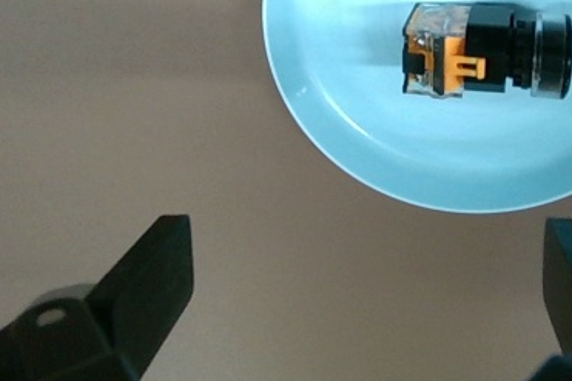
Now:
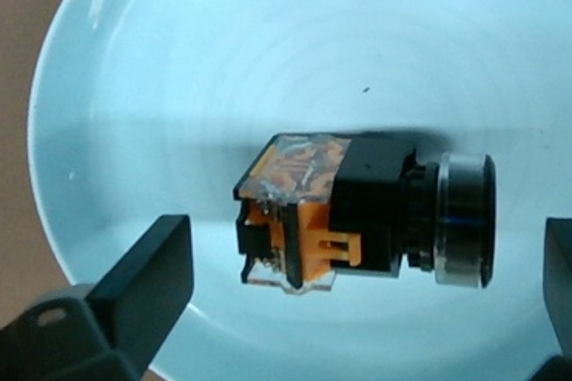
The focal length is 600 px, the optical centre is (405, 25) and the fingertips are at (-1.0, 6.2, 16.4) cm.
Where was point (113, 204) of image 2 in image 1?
[308, 48]
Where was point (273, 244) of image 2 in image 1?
[426, 66]
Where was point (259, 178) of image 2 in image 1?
[416, 24]
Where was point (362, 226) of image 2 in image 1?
[486, 54]
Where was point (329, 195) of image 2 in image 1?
[464, 33]
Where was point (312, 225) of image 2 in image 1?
[453, 53]
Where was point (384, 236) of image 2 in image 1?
[500, 60]
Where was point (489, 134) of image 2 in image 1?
[564, 6]
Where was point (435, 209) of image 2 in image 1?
[534, 46]
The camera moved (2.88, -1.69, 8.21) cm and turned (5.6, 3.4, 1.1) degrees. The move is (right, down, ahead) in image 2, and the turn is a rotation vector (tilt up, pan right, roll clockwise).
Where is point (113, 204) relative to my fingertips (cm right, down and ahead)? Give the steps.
Match in image 1: (308, 48)
Lens distortion: small
Corrected for the turn = (308, 48) rotated by (-5.6, -3.4, -1.1) degrees = (271, 110)
Shift in x = 271 - 113 = 158 px
Pixels from centre = 271 - 405 = -134 px
Depth = (focal length * move right - pixels from centre * move ahead) / shift = (600 * 2.88 - (-134) * 8.21) / 158 = (1728 - (-1100.14)) / 158 = 2828.14 / 158 = 17.9 cm
Right of the camera = (x - centre x) * depth / focal length = (113 - 405) * 17.9 / 600 = -8.7 cm
Down from the camera = (y - centre y) * depth / focal length = (204 - 25) * 17.9 / 600 = 5.3 cm
From the fingertips = (right, down, depth) - fingertips = (-8.7, 5.3, 17.9) - (-1.0, 6.2, 16.4) = (-7.7, -0.9, 1.5) cm
Between the fingers? no
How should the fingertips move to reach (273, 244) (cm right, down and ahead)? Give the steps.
Match in image 1: (426, 66)
Lens distortion: small
Corrected for the turn = (426, 66) rotated by (-5.6, -3.4, -1.1) degrees = (392, 125)
Shift in x = 392 - 273 = 119 px
Pixels from centre = 392 - 405 = -13 px
Depth = (focal length * move right - pixels from centre * move ahead) / shift = (600 * 2.88 - (-13) * 8.21) / 119 = (1728 - (-106.73)) / 119 = 1834.73 / 119 = 15.4 cm
Right of the camera = (x - centre x) * depth / focal length = (273 - 405) * 15.4 / 600 = -3.4 cm
Down from the camera = (y - centre y) * depth / focal length = (244 - 25) * 15.4 / 600 = 5.6 cm
From the fingertips = (right, down, depth) - fingertips = (-3.4, 5.6, 15.4) - (-1.0, 6.2, 16.4) = (-2.4, -0.6, -1.0) cm
Between the fingers? maybe
